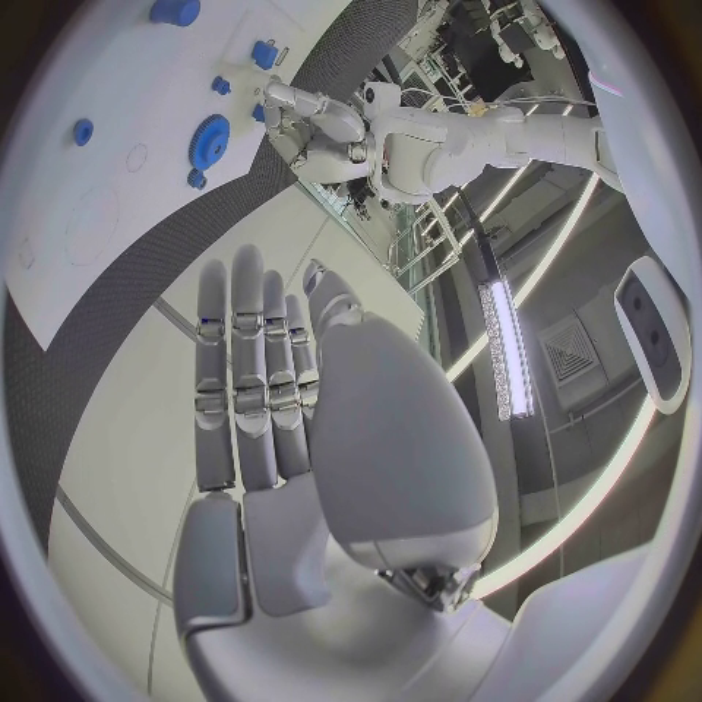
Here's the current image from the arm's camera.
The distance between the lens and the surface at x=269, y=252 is 1098 mm.
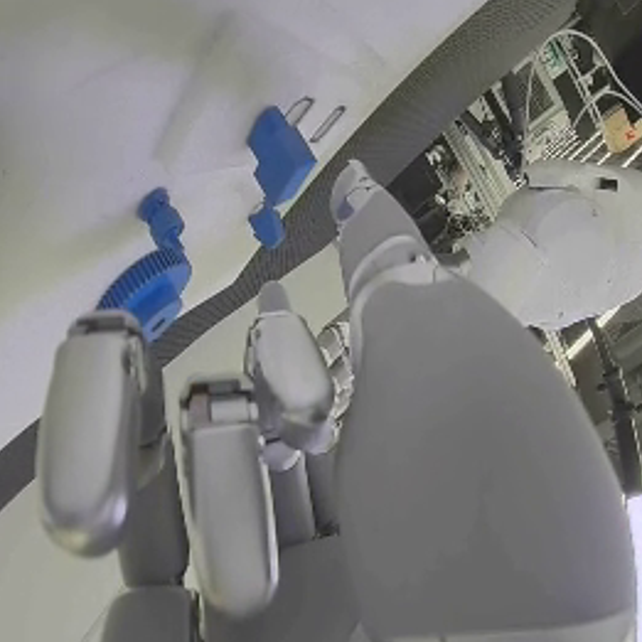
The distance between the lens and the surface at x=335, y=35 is 114 mm.
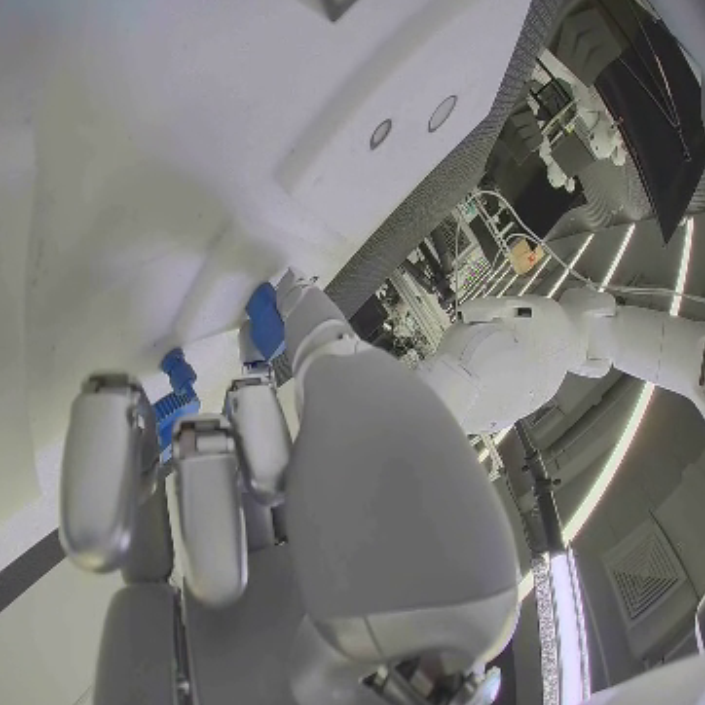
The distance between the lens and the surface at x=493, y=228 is 3646 mm.
